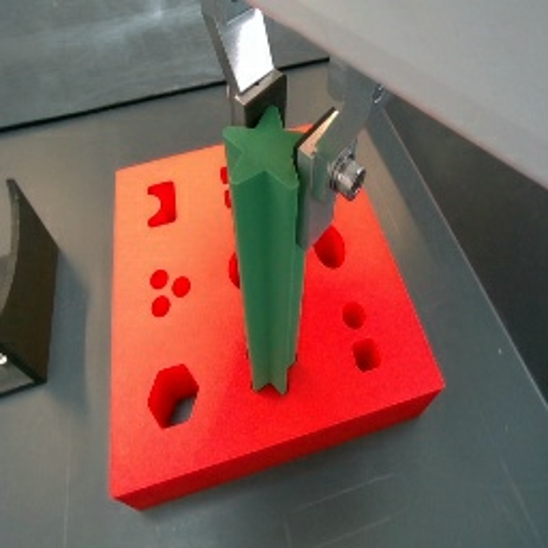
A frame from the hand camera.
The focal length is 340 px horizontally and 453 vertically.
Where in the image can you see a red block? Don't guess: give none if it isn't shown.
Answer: column 236, row 439
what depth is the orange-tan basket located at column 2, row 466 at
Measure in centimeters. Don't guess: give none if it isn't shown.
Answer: none
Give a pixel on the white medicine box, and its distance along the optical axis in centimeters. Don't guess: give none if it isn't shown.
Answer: none
